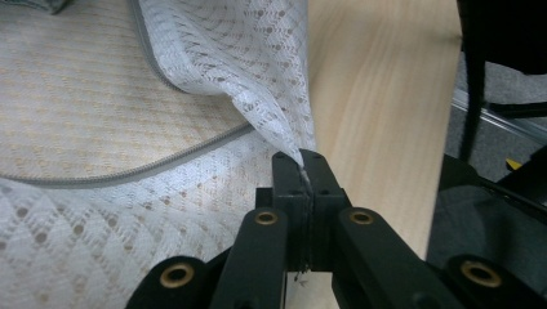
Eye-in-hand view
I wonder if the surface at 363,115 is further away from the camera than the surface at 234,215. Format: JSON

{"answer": true}

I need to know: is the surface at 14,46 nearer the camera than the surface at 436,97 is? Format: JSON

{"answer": true}

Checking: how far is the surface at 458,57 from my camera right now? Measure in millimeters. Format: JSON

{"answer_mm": 178}

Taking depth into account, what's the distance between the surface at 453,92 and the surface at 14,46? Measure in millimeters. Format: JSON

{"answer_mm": 224}

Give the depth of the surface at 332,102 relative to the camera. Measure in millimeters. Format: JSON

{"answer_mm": 140}

